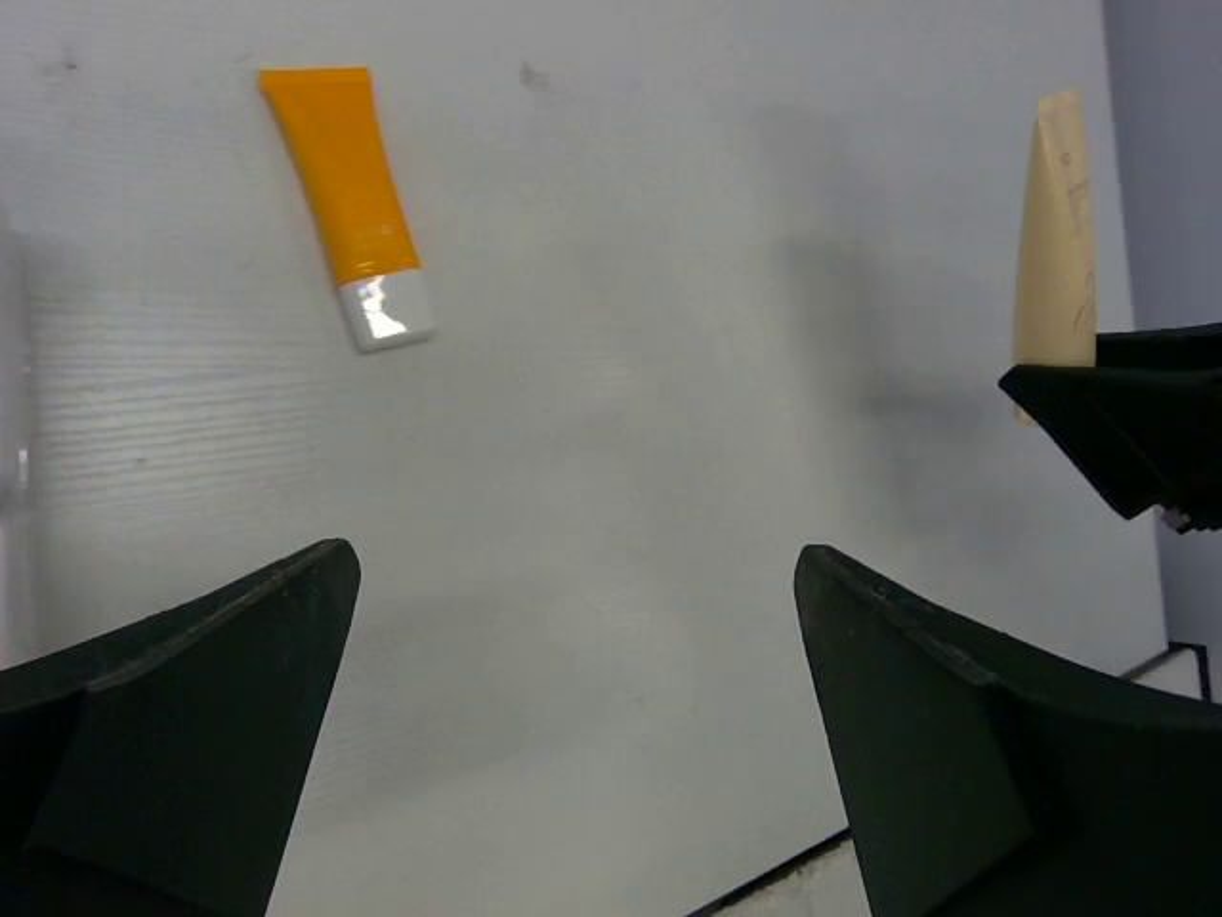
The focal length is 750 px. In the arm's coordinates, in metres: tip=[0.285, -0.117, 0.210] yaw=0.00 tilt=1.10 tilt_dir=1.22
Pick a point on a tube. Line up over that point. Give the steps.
Tube: at (325, 106)
Going straight down, the gripper lands at: (333, 551)
Error right in the picture ≈ -0.017 m
Error up in the picture ≈ 0.179 m
Picture right, in the arm's axes = (cos(yaw), sin(yaw)) = (cos(0.00), sin(0.00)) = (1.000, 0.000)
Picture up, in the arm's axes = (-sin(yaw), cos(yaw)) = (0.000, 1.000)
Move = error right × picture right + error up × picture up = -0.017 × (1.000, 0.000) + 0.179 × (0.000, 1.000) = (-0.017, 0.179) m
New position = tip + move = (0.285, -0.117) + (-0.017, 0.179) = (0.268, 0.062) m
Length of the move = √((-0.017)² + 0.179²) = 0.180 m
Already lined up (within 0.02 m)? 0.180 ≥ 0.02, so no
